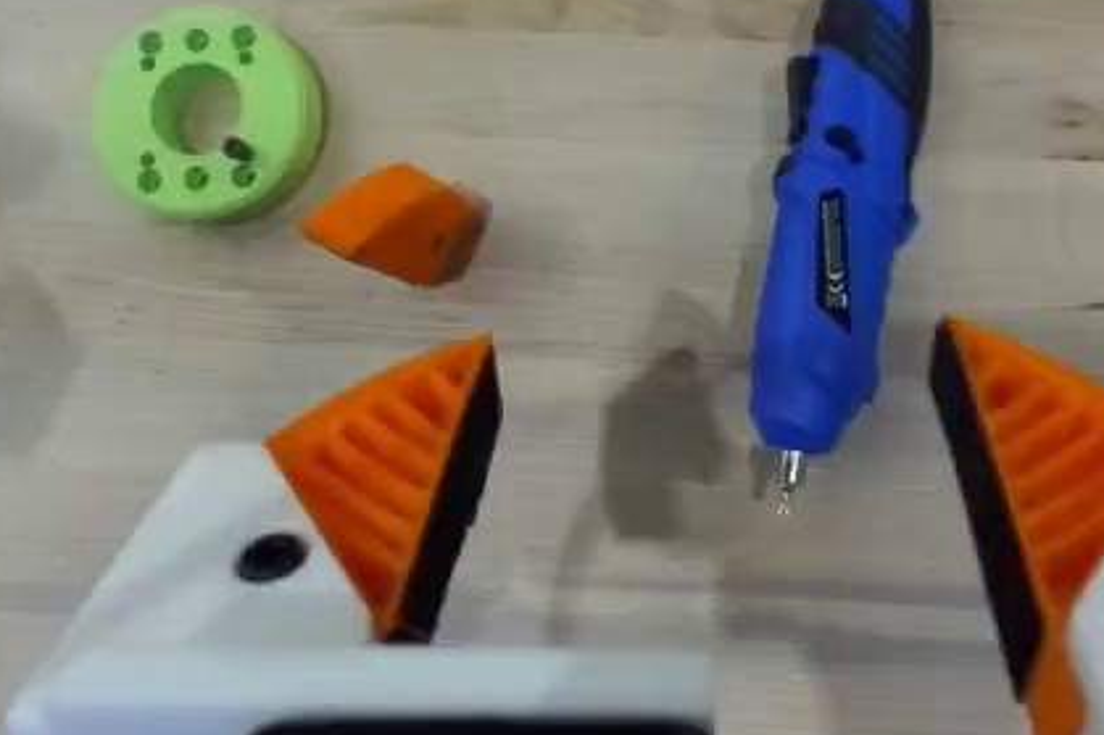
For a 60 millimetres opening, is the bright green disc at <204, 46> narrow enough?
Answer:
No.
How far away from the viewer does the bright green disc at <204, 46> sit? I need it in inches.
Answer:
The bright green disc at <204, 46> sits about 15.6 inches away.
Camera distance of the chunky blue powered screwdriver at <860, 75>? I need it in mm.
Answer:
The camera is 362 millimetres from the chunky blue powered screwdriver at <860, 75>.
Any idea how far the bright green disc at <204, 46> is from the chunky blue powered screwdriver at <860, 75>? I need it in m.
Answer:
0.267 metres or so.
